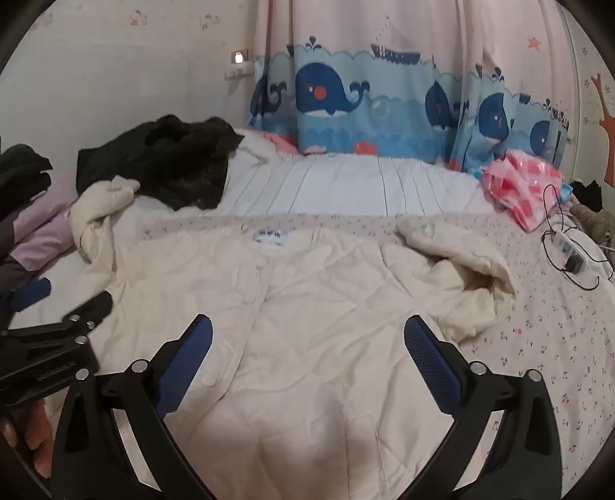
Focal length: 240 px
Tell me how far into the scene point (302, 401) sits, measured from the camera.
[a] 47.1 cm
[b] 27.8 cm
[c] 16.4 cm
[c] 16.4 cm
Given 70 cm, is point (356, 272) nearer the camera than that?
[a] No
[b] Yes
[b] Yes
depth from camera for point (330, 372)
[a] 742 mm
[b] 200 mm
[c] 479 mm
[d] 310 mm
[b] 200 mm
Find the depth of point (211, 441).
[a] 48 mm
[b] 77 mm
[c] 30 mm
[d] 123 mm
[d] 123 mm
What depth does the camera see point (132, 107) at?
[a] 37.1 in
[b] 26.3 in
[b] 26.3 in
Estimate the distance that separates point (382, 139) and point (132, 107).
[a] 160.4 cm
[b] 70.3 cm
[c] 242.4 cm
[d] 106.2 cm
[d] 106.2 cm
